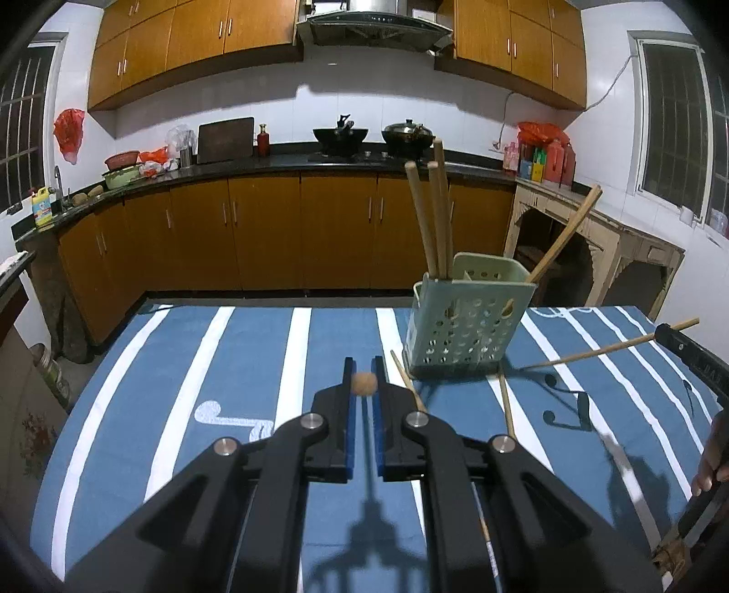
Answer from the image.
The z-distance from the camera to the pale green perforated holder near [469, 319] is 0.286 m.
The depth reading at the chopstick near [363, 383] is 0.122 m.
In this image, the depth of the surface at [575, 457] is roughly 0.217 m.
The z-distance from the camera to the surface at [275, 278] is 1.545 m.
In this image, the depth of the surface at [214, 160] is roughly 1.559 m.
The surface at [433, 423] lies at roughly 0.078 m from the camera.
